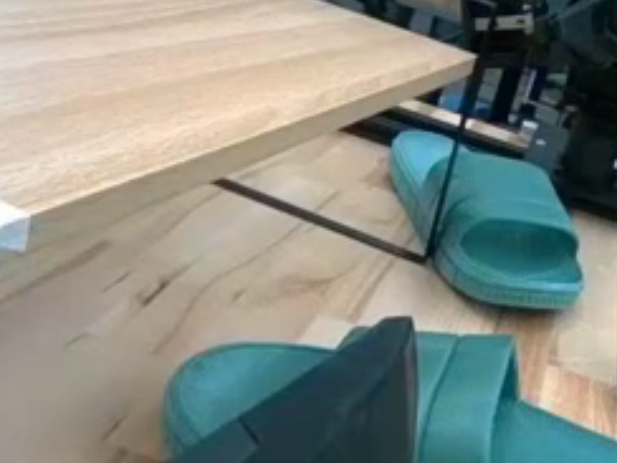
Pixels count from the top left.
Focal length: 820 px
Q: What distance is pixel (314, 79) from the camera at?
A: It's 35.8 cm away.
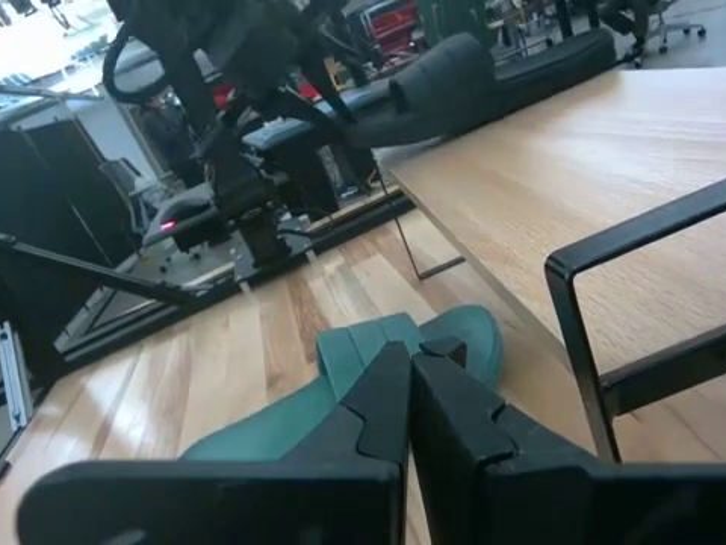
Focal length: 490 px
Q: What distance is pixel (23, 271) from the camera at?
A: It's 69.3 cm away.
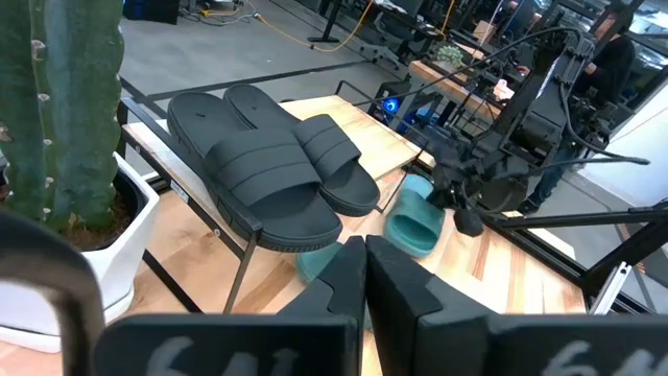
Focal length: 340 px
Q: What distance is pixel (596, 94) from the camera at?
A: It's 246.2 cm away.
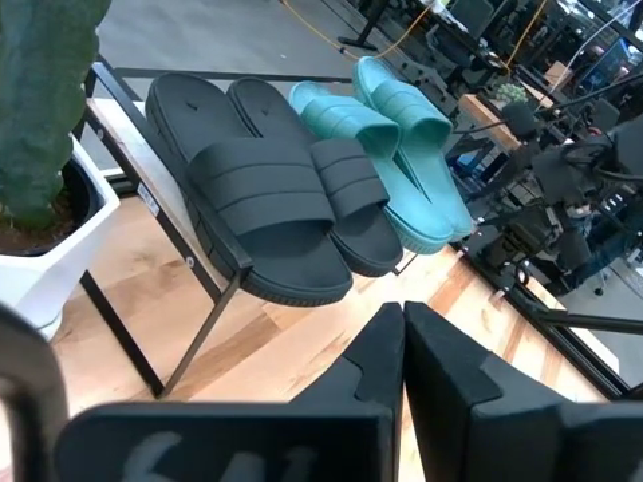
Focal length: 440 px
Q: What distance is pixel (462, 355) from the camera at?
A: It's 7.1 cm away.
